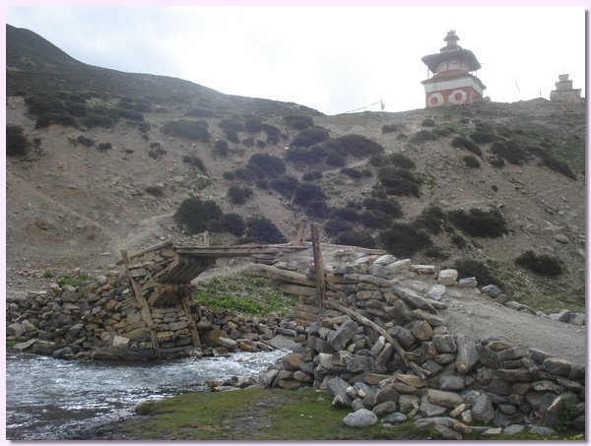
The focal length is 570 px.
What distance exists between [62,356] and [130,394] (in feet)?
19.2

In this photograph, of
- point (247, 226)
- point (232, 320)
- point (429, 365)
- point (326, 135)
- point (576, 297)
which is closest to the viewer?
point (429, 365)

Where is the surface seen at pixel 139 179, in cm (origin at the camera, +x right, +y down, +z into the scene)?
(-1006, -279, 3644)

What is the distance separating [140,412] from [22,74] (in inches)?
1797

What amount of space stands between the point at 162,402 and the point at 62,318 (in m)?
9.55

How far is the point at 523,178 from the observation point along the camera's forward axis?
1700 inches

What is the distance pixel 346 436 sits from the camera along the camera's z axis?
7.42 meters

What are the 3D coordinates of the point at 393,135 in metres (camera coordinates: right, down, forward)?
(8.75, -7.82, 50.44)

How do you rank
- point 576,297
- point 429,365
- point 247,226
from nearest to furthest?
point 429,365
point 576,297
point 247,226

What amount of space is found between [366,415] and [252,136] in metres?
40.4

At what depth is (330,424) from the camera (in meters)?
7.93

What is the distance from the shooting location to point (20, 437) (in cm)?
862

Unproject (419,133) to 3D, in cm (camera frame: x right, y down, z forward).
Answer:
(1088, -789, 4975)

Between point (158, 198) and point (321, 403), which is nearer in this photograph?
point (321, 403)

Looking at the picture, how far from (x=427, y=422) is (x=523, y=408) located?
1315mm

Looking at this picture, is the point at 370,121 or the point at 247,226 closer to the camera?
the point at 247,226

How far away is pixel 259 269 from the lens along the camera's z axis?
1401 centimetres

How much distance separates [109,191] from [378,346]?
27.9 meters

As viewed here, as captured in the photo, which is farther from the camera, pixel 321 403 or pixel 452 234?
pixel 452 234

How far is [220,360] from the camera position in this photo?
17.2 m

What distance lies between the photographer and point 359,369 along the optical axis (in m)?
9.56

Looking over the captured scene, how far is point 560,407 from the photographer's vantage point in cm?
703

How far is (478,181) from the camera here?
42.3m
